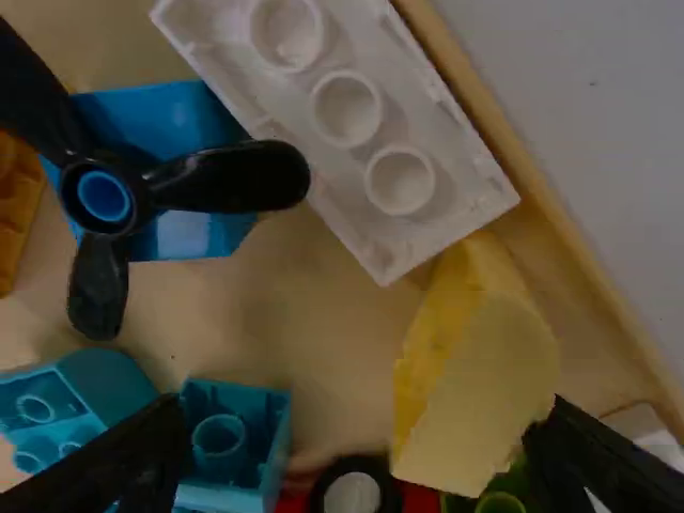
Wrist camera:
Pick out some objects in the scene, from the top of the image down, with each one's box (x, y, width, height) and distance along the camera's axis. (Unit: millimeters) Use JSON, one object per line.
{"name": "white toy brick", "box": [151, 0, 368, 285], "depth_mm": 79}
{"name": "blue block with propeller", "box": [0, 18, 310, 323], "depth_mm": 70}
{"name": "yellow toy block", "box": [0, 133, 46, 164], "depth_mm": 94}
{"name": "yellow toy block", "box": [392, 231, 167, 266], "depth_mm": 73}
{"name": "teal toy brick", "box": [0, 348, 158, 127], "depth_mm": 106}
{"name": "teal toy brick", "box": [175, 379, 116, 134], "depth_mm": 108}

